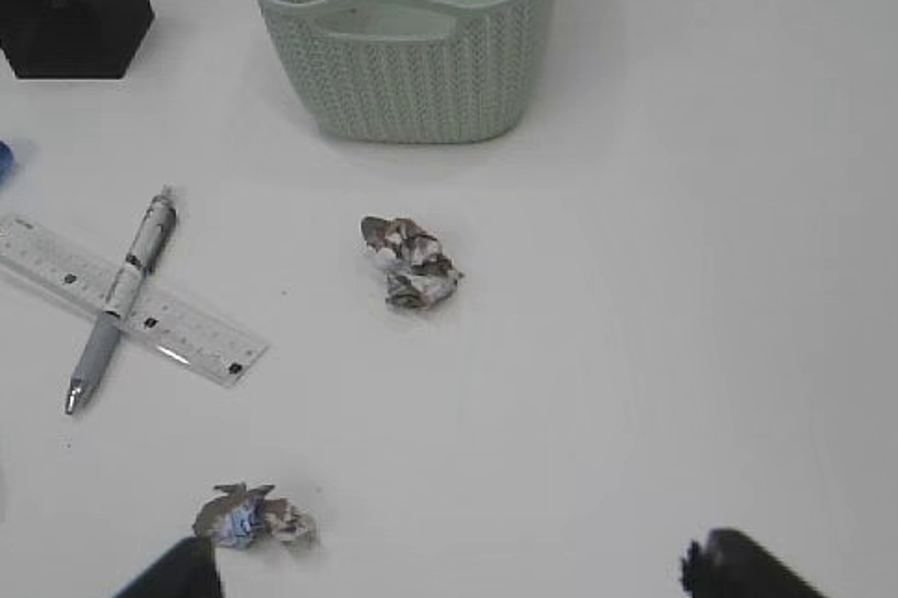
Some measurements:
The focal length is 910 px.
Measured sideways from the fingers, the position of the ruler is eleven centimetres left.
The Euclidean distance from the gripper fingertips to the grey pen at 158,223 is forty-one centimetres.
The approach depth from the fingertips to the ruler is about thirty centimetres.
